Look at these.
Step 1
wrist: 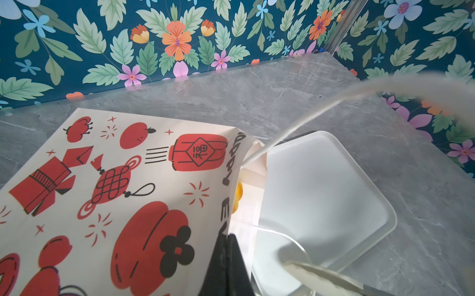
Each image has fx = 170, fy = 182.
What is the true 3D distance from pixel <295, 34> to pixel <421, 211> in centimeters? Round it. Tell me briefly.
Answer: Looks like 55 cm.
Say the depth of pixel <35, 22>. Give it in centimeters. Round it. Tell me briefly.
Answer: About 28 cm.
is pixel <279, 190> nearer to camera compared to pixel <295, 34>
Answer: Yes
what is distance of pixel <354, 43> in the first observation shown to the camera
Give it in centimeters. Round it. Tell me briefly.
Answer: I'd estimate 59 cm.
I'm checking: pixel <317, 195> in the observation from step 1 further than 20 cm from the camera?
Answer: Yes
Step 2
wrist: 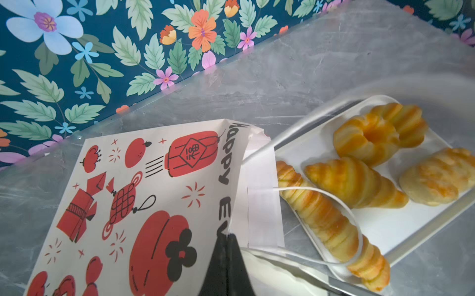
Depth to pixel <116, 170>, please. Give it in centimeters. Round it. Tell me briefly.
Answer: Looks like 21 cm.
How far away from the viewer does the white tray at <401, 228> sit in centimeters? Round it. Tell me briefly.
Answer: Looks like 26 cm.
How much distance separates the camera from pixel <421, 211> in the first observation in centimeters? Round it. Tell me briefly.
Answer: 34 cm from the camera.
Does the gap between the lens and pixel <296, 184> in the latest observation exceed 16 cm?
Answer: Yes
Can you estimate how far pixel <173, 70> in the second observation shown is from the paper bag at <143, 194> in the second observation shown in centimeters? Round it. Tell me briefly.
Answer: Approximately 35 cm.
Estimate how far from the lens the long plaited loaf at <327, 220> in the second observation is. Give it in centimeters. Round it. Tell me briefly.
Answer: It's 24 cm away.
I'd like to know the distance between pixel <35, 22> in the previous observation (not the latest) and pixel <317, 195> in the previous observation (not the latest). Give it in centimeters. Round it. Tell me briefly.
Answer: That's roughly 57 cm.
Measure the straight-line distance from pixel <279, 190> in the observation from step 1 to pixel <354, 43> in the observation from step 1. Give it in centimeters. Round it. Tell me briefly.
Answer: Roughly 63 cm.
